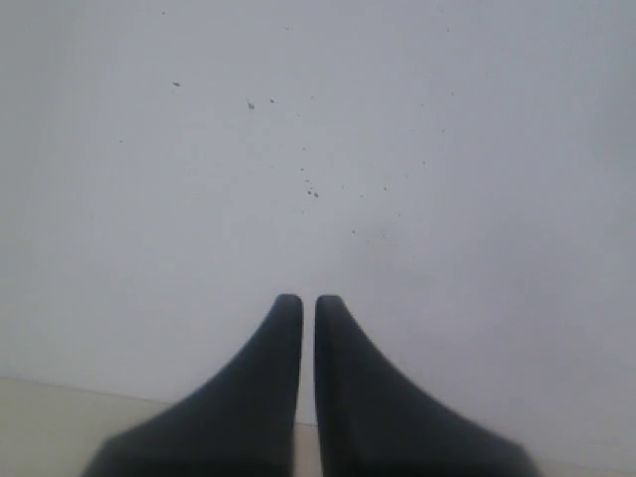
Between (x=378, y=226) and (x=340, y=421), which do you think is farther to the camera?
(x=378, y=226)

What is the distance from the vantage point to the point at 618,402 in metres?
0.711

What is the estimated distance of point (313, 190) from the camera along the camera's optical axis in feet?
1.985

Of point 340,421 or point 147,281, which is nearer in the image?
point 340,421

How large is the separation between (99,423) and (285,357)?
56.6cm

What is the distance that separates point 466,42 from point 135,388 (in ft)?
1.943

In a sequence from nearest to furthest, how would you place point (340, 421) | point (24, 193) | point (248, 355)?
point (340, 421) → point (248, 355) → point (24, 193)

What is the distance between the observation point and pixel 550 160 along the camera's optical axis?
25.08 inches

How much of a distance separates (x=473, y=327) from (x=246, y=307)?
304 mm

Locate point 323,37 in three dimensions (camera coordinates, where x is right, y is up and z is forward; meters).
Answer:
(0.008, 0.211, 0.579)

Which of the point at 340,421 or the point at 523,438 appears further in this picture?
the point at 523,438

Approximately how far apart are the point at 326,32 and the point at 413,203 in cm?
23.4

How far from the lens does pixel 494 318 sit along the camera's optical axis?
26.07 inches

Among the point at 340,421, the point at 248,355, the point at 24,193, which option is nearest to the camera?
the point at 340,421

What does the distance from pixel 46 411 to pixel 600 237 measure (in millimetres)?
718

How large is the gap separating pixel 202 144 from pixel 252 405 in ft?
1.778

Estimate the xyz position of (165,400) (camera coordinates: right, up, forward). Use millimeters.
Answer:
(-191, -234, 624)

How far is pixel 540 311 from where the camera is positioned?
0.669 m

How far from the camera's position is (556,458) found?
715 millimetres

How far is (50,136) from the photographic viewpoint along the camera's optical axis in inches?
22.11

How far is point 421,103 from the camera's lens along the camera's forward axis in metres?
0.606

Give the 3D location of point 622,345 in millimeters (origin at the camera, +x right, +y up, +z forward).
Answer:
(432, -182, 698)

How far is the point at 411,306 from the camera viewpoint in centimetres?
64.5
